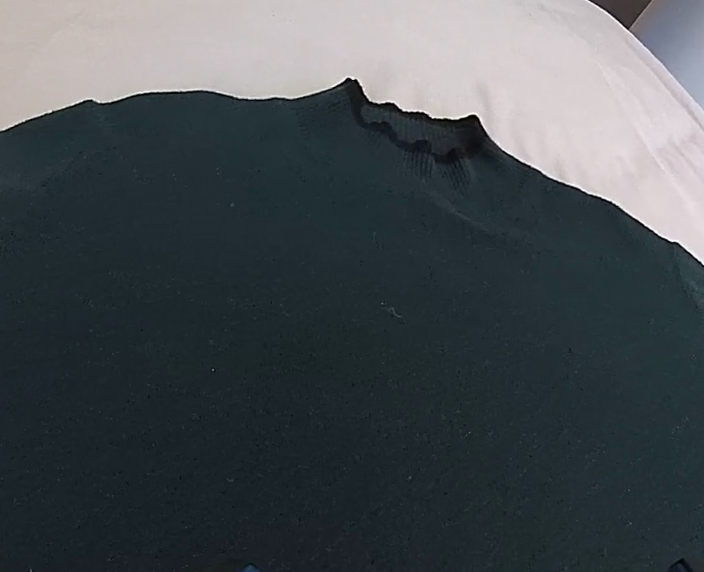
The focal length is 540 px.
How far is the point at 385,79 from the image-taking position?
0.391 m

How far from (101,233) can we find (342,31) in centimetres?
32.6

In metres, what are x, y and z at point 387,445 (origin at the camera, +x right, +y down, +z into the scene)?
(0.011, 0.054, 0.173)

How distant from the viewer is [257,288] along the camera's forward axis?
203 mm

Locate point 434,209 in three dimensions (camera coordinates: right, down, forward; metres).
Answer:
(0.042, -0.041, 0.277)

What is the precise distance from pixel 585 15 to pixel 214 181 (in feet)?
3.304

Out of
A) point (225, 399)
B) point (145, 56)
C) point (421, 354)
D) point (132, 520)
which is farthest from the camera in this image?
point (145, 56)

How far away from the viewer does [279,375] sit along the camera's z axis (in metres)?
0.180

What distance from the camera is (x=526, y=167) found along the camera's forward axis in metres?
0.348

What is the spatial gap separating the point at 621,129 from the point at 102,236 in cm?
50.7

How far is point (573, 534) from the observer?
0.169 meters

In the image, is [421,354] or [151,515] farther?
[421,354]

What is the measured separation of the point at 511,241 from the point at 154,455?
0.683ft

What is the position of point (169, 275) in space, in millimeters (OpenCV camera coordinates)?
(-70, -7, 196)

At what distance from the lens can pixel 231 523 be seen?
0.146 metres

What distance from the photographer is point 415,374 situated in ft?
0.640

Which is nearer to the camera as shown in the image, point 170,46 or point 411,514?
point 411,514

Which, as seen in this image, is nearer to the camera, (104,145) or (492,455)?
(492,455)

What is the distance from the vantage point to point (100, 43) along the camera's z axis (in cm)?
33.0

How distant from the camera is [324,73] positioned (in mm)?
372

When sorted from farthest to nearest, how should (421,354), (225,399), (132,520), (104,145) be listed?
(104,145) → (421,354) → (225,399) → (132,520)

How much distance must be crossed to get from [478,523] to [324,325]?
0.300ft

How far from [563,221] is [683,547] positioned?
8.12 inches
